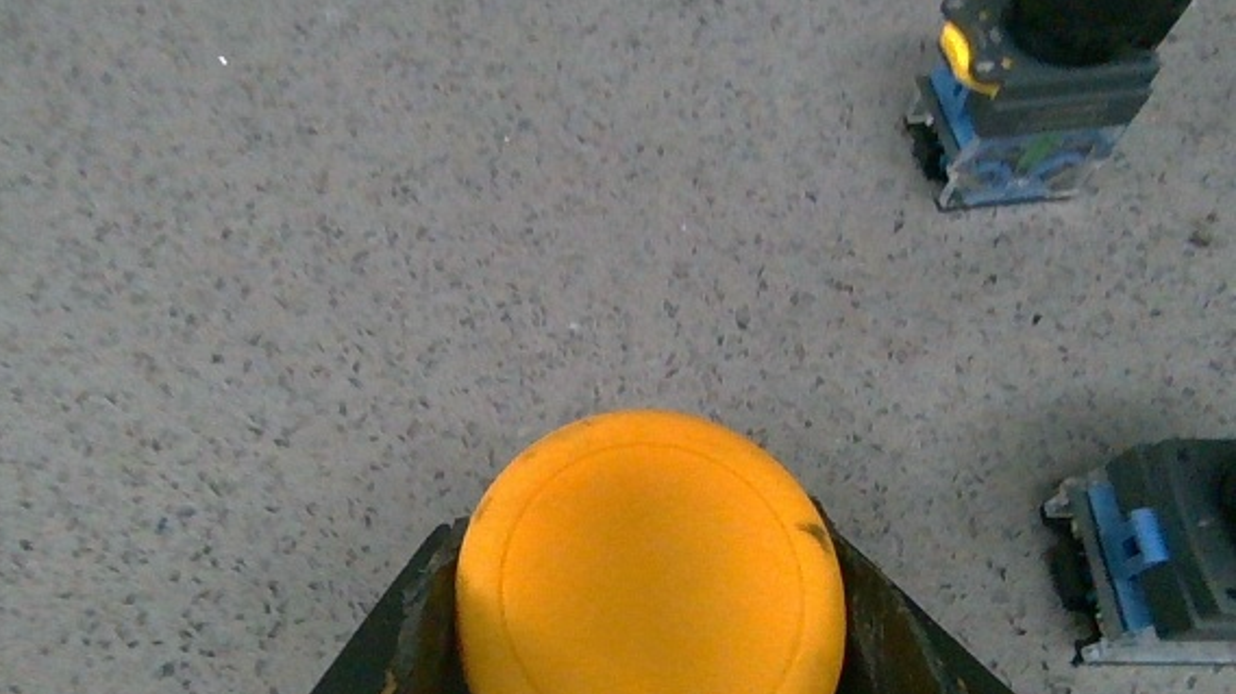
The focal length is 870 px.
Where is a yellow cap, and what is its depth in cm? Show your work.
Location: (653, 595)
Edge pixels: (460, 613), (843, 613)
Size in the image = 843 - 460 = 383 px
Physical size ~ 3.6 cm
Distance = focal length * physical size / size in the image = 870 * 3.6 / 383 = 8.2 cm
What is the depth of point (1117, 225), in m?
0.194
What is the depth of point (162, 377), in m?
0.187
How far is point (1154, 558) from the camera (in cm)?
12.8
